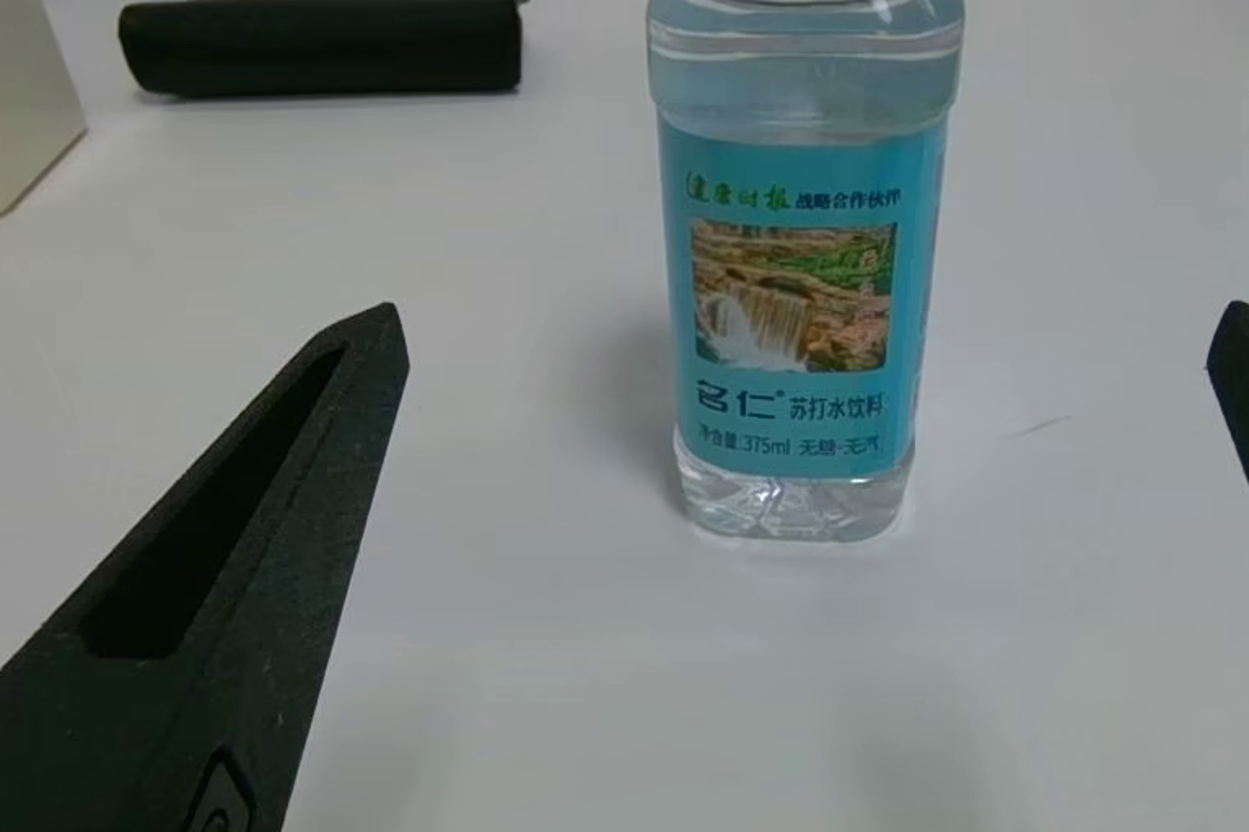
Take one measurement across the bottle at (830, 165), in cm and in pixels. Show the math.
True size ≈ 5.5 cm
Opposite edges: (661, 165), (942, 165)
Size in pixels = 942 - 661 = 281 px
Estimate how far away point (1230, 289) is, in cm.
34.5
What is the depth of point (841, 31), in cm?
18.4
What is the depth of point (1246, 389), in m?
0.109
